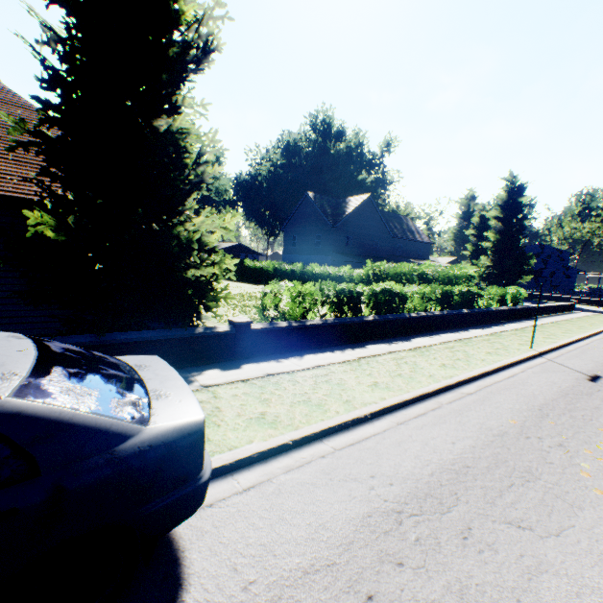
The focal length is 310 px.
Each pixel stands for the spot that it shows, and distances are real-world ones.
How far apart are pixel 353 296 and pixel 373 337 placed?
1.56m

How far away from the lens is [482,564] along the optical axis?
2.58 metres

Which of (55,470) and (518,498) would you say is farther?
(518,498)

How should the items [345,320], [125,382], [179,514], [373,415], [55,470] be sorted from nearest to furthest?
[55,470] → [179,514] → [125,382] → [373,415] → [345,320]

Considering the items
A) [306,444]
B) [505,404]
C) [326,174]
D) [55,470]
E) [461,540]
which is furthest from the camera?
[326,174]

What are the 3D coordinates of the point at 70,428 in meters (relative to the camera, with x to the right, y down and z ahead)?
(-1.41, 0.77, 1.87)

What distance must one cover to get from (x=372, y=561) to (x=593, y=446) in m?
4.30

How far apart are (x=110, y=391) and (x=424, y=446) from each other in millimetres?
3974

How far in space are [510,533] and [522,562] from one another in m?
0.30

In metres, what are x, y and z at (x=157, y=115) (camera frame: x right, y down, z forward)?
(-3.12, -4.04, 6.70)

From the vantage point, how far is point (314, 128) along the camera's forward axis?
5196 cm

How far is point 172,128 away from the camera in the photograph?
19.6 feet

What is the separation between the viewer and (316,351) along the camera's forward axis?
819 centimetres

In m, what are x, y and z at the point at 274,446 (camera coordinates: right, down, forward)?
(-0.34, 1.83, 3.86)

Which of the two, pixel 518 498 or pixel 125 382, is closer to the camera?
pixel 125 382

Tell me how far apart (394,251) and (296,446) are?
4102 centimetres

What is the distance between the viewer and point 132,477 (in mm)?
2012

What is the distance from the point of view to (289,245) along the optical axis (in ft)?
138

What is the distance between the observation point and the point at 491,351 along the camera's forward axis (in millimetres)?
9546

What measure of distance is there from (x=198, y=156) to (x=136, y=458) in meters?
6.40

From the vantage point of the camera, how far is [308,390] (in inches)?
222

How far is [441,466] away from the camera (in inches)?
152

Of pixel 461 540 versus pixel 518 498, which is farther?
pixel 518 498
